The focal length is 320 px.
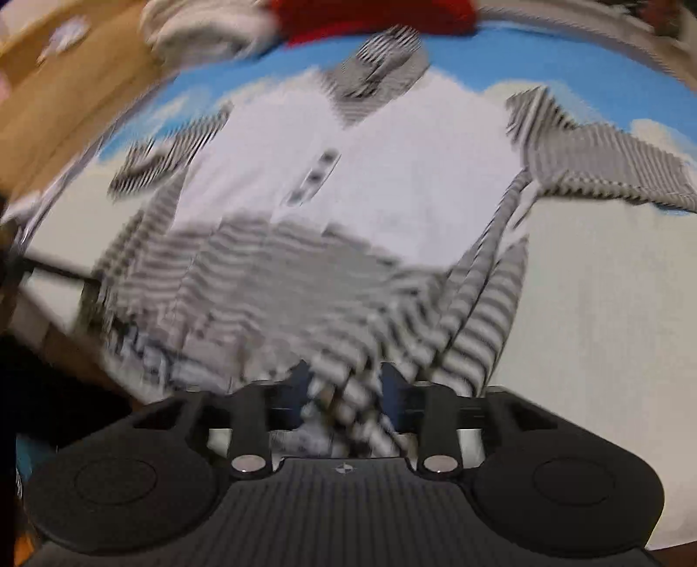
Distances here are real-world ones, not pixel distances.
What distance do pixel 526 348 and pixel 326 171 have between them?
1.030 feet

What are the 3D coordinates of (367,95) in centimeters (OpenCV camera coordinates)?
(3.8, -35.1, 50.3)

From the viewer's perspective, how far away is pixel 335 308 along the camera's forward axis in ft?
0.959

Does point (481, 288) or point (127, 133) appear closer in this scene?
point (481, 288)

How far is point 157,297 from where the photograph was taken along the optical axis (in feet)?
1.105

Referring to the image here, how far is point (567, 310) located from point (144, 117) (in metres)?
1.148

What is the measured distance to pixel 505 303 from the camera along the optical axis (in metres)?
0.256

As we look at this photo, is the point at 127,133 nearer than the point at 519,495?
No

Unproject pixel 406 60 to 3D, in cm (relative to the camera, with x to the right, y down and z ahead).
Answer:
(12.7, -48.9, 55.1)

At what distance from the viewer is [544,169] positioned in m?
0.339

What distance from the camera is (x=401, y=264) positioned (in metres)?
0.305

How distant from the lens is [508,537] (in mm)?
36

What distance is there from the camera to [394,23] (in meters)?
0.680

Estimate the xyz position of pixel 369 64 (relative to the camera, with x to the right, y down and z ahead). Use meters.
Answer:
(0.050, -0.494, 0.580)

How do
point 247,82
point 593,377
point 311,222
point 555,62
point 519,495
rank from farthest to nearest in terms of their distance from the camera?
1. point 247,82
2. point 555,62
3. point 311,222
4. point 593,377
5. point 519,495

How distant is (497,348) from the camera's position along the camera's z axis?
24.3cm

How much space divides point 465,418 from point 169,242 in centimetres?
41.3

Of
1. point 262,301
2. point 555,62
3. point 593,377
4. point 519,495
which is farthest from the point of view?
point 555,62

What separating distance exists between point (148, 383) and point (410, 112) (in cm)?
51.4

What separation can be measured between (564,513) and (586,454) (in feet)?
0.064

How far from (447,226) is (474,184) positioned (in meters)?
0.077

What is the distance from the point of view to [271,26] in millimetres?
757

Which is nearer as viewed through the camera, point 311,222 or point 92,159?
point 311,222
